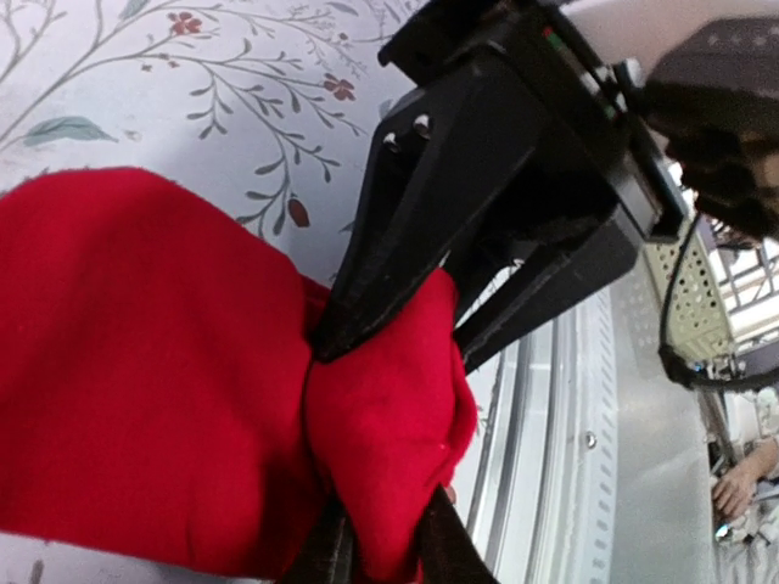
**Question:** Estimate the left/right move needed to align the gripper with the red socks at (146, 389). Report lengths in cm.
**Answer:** 4.9 centimetres left

